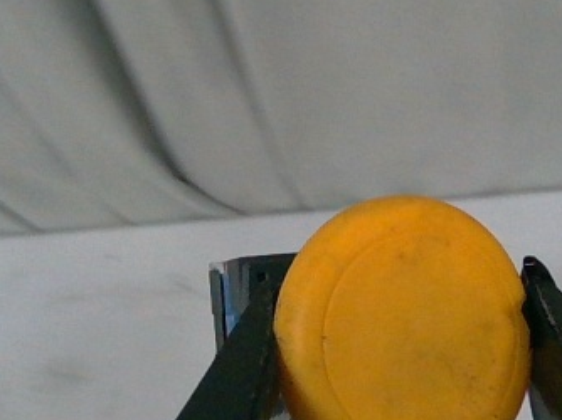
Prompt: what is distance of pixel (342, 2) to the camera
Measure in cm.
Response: Somewhere near 30.6 centimetres.

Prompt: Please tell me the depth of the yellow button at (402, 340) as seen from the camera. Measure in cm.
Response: It's about 8.7 centimetres away.

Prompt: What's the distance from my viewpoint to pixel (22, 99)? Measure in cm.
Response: Close to 40.8 centimetres.

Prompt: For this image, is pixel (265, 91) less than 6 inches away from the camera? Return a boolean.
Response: false

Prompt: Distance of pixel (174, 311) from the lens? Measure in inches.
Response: Somewhere near 19.1 inches.

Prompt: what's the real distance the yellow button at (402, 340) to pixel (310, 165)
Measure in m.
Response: It comes to 0.329 metres.

